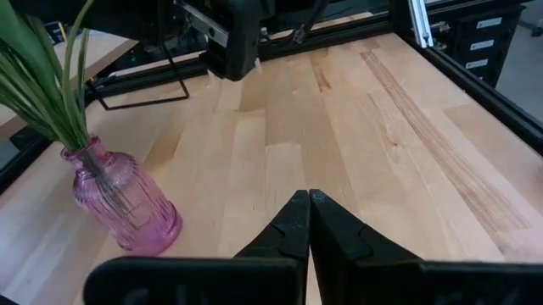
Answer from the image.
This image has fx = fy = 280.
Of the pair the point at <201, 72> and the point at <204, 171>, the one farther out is the point at <201, 72>.
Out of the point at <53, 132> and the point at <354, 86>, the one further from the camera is the point at <354, 86>.
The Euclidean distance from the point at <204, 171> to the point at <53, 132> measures 187mm.
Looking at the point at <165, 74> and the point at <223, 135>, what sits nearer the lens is the point at <223, 135>.
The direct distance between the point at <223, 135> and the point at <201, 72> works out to 276mm.
